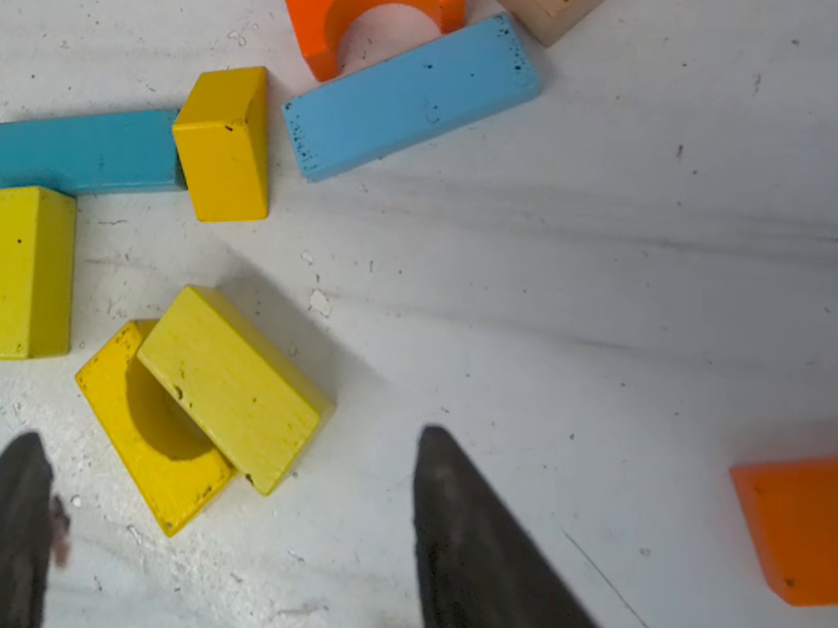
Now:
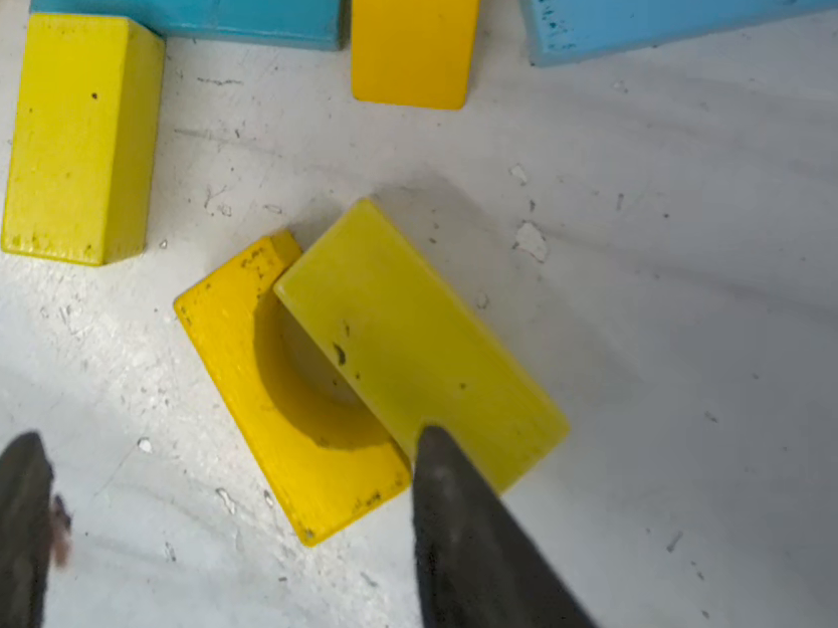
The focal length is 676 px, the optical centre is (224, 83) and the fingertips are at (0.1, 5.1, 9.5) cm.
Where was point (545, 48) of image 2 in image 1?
[301, 170]
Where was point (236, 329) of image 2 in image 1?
[115, 386]
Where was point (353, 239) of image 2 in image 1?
[182, 311]
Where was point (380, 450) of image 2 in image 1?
[209, 455]
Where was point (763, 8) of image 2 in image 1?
[422, 127]
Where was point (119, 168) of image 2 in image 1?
[38, 288]
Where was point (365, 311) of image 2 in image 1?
[193, 359]
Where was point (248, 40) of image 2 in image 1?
[127, 191]
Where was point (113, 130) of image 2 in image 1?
[32, 262]
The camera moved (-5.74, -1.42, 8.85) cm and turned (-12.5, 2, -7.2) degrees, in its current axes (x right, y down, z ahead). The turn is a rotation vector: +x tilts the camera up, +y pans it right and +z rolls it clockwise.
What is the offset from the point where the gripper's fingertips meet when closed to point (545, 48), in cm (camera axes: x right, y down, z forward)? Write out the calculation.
Same point in image 1: (301, 170)
Lens distortion: small
Corrected for the turn = (301, 170) rotated by (12.5, -2, 7.2) degrees = (275, 30)
Shift in x = 275 - 545 = -270 px
Pixels from centre = 275 - 224 = 51 px
Depth = (focal length * move right - pixels from centre * move ahead) / shift = (676 * (-5.74) - 51 * 8.85) / (-270) = (-3880.24 - 451.35) / (-270) = -4331.59 / (-270) = 16.0 cm
Right of the camera = (x - centre x) * depth / focal length = (545 - 224) * 16.0 / 676 = 7.6 cm
Down from the camera = (y - centre y) * depth / focal length = (48 - 83) * 16.0 / 676 = -0.8 cm
Offset = (right, down, depth) - fingertips = (7.6, -0.8, 16.0) - (0.1, 5.1, 9.5) = (7.5, -5.9, 6.5) cm
Would the fingertips close on that exact spot? no
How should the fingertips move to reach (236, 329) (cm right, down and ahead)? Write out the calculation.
Same point in image 1: (115, 386)
Lens distortion: small
Corrected for the turn = (115, 386) rotated by (12.5, -2, 7.2) degrees = (73, 208)
Shift in x = 73 - 236 = -163 px
Pixels from centre = 73 - 224 = -151 px
Depth = (focal length * move right - pixels from centre * move ahead) / shift = (676 * (-5.74) - (-151) * 8.85) / (-163) = (-3880.24 - (-1336.35)) / (-163) = -2543.89 / (-163) = 15.6 cm
Right of the camera ≈ 0.3 cm
Down from the camera ≈ 5.3 cm
Offset = (right, down, depth) - fingertips = (0.3, 5.3, 15.6) - (0.1, 5.1, 9.5) = (0.2, 0.2, 6.1) cm
Would the fingertips close on that exact spot? no
